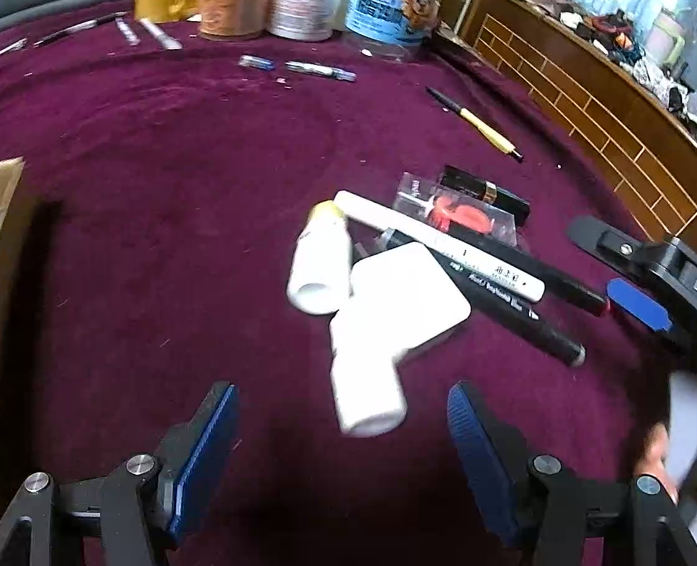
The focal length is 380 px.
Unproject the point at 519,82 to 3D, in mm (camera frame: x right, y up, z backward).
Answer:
(531, 620, -978)

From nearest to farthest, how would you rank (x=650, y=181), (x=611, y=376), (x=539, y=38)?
(x=611, y=376) → (x=650, y=181) → (x=539, y=38)

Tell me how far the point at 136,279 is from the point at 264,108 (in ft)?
0.600

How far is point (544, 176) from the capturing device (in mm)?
335

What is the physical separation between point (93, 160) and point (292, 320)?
184 mm

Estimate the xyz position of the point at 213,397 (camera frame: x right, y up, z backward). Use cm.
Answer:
(-3.8, -3.2, -10.0)

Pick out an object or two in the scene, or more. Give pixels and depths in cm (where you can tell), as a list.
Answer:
- white pipe fitting [367, 375]: 15.3 cm
- white square box [410, 297]: 17.9 cm
- gold tape roll [165, 0]: 35.4 cm
- white marker [438, 245]
- white bottle [319, 269]: 17.4 cm

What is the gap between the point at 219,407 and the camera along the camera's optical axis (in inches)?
3.80

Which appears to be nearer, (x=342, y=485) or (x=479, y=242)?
(x=342, y=485)

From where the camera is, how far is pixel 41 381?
0.131m

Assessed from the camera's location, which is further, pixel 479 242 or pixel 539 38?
pixel 539 38

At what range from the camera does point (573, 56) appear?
778 mm

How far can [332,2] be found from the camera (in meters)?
0.356

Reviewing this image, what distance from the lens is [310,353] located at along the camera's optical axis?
0.578 feet

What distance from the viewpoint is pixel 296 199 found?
0.760 feet

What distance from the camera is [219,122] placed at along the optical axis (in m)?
0.262

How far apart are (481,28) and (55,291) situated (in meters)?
1.465

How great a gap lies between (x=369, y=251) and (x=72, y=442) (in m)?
0.180
